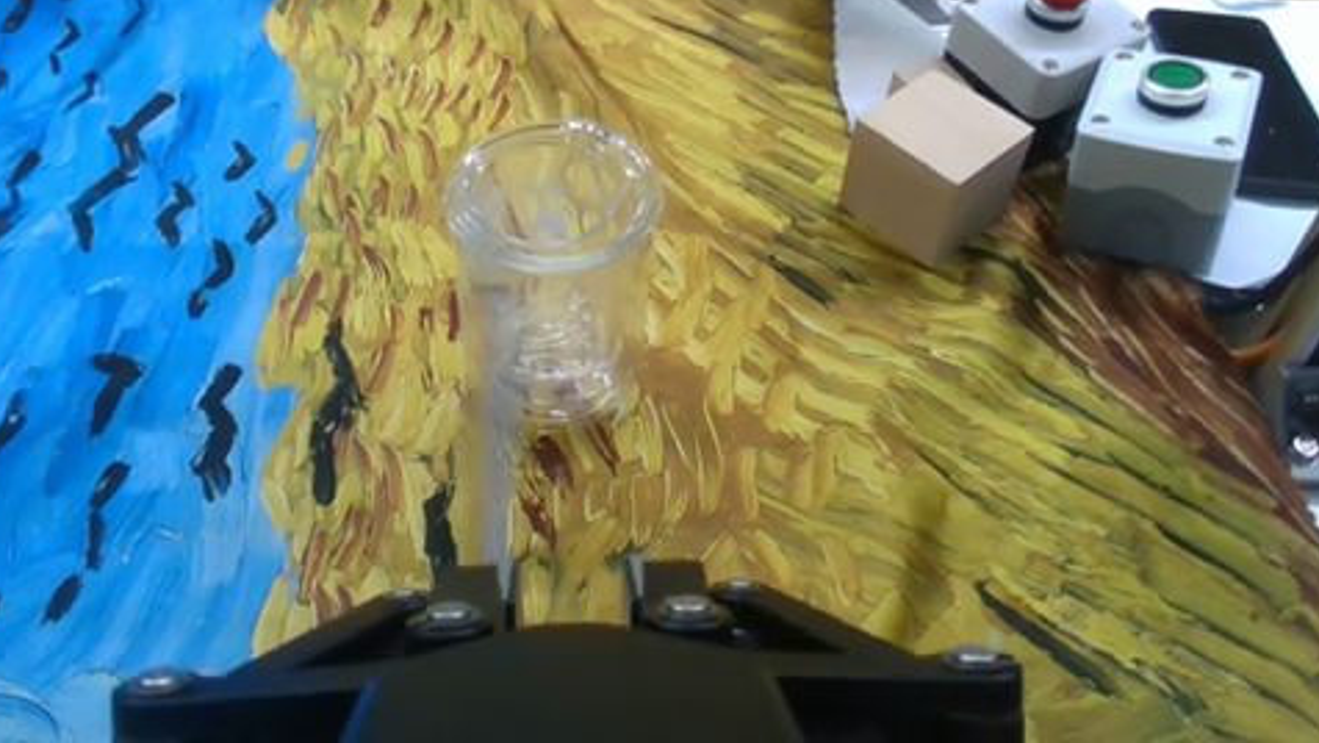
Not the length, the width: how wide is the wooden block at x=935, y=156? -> 85 millimetres
